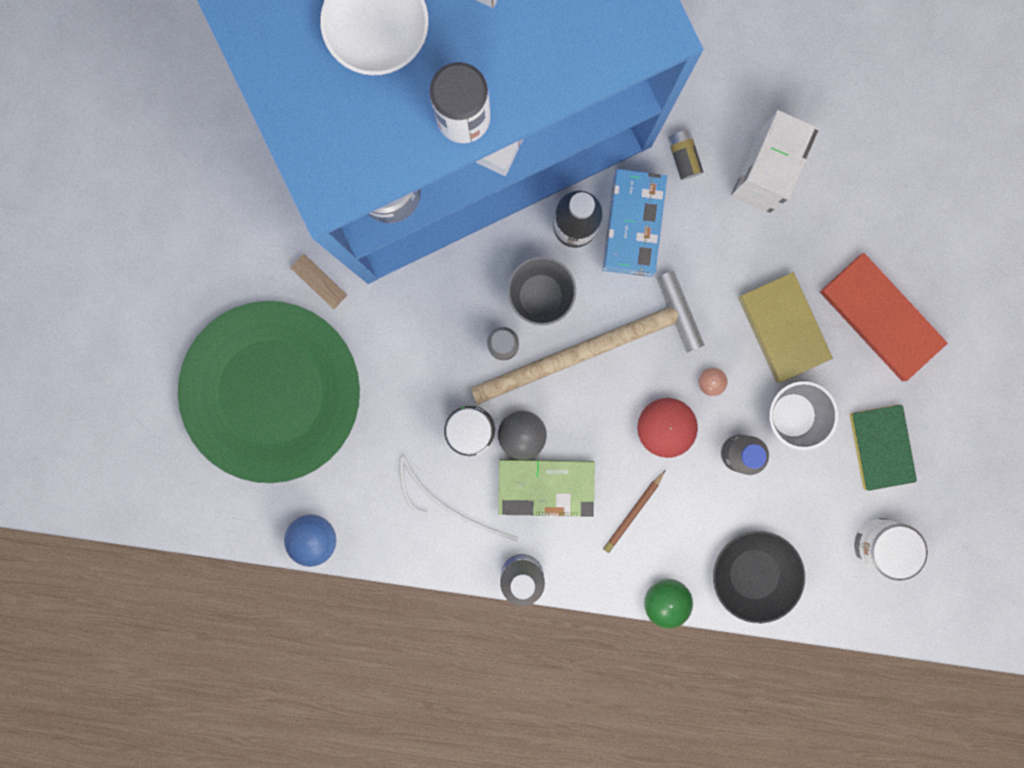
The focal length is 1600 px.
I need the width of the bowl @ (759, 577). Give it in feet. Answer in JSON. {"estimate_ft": 0.4}
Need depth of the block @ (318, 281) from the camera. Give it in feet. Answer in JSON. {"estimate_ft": 7.1}
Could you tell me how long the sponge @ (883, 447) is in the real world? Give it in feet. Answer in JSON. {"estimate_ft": 0.3}
